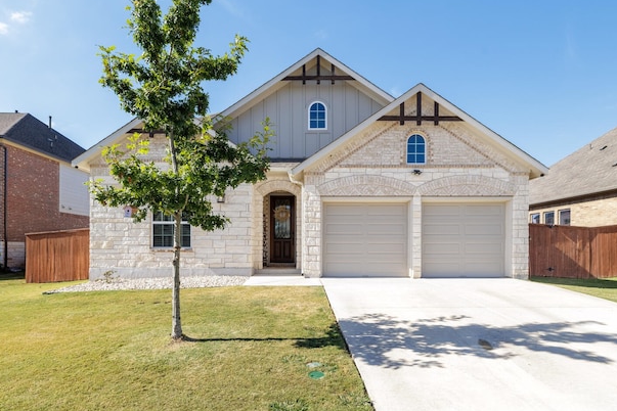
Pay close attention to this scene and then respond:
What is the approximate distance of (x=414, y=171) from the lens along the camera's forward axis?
34.8 feet

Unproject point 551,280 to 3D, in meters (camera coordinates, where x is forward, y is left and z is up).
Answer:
(11.16, -8.44, -2.62)

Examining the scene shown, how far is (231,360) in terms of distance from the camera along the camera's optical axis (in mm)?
4462

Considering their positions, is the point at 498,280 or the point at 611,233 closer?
the point at 498,280

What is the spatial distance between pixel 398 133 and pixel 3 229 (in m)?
18.2

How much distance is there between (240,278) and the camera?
35.0ft

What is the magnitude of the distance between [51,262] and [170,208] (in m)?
9.72

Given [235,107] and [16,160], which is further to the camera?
[16,160]

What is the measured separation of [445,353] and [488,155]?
8099 mm

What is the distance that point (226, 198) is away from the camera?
36.1 feet

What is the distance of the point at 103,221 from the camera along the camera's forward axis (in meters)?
10.9

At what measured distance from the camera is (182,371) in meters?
4.14

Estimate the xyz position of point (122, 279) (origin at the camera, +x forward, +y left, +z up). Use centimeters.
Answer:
(1079, 645, -257)

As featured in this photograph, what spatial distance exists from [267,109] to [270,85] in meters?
0.94

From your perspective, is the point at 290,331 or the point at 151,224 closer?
the point at 290,331

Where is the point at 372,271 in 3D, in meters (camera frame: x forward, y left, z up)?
(10.84, -2.20, -2.26)

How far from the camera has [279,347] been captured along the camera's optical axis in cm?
494

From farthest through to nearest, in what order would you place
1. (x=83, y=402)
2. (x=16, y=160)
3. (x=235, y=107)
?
(x=16, y=160)
(x=235, y=107)
(x=83, y=402)

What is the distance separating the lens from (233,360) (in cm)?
446

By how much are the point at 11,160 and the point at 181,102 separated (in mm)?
15678

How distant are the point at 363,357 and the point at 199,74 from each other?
5250 millimetres

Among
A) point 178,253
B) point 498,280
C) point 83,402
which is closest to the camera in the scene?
point 83,402

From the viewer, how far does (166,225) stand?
1115 centimetres
